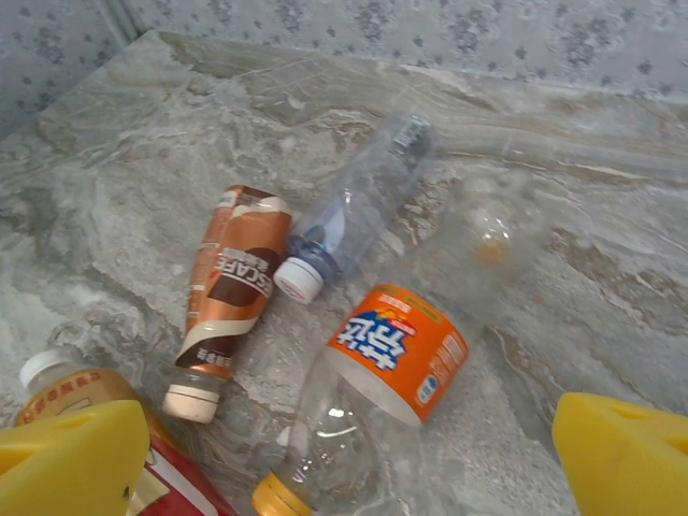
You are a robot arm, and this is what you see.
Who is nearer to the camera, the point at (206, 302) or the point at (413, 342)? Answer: The point at (413, 342)
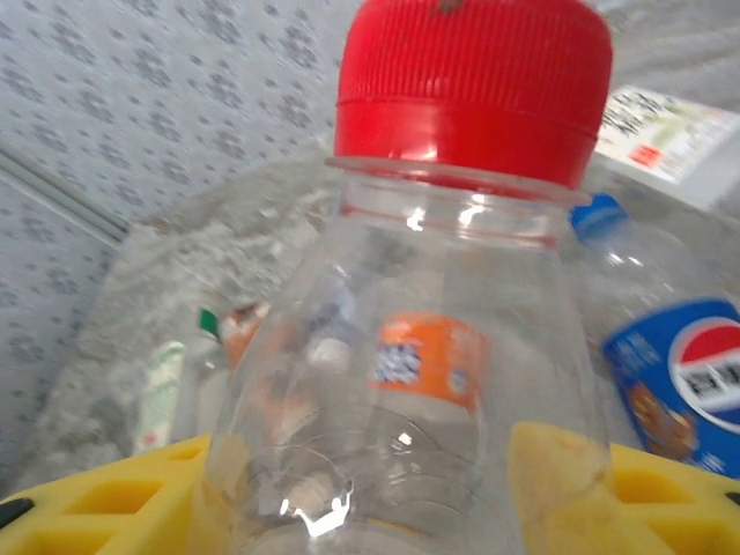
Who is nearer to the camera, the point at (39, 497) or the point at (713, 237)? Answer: The point at (39, 497)
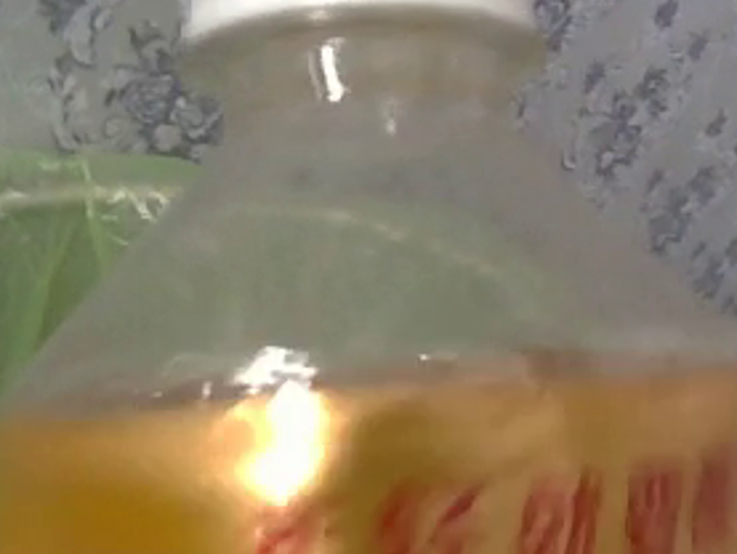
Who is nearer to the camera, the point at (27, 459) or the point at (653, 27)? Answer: The point at (27, 459)
